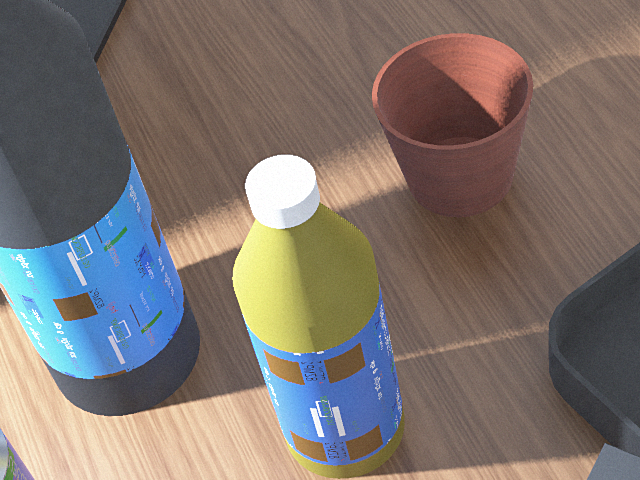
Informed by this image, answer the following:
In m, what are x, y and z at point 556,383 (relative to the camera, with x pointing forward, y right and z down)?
(0.702, 0.126, 0.077)

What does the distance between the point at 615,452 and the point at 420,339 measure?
15.4cm

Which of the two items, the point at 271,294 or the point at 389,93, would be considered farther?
the point at 389,93

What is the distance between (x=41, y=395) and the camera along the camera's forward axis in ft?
2.476

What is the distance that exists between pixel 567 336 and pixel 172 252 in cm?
24.6

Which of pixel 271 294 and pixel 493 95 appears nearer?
pixel 271 294

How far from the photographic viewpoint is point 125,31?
0.938m

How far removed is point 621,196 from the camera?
0.781 meters

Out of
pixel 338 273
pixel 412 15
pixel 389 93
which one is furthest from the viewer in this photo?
pixel 412 15

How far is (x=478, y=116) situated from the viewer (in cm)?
80.9

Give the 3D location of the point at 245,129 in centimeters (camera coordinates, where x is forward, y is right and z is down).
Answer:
(86.1, -4.9, -7.2)

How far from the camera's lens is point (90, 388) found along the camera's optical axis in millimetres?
717

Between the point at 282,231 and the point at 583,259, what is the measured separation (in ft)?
0.849

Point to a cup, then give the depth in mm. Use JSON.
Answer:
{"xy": [455, 110], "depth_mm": 810}

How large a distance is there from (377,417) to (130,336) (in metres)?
0.137

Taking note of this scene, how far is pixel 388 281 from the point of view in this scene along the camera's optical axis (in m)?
0.768

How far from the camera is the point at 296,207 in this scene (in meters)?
0.547

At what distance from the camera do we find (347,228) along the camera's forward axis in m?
0.590
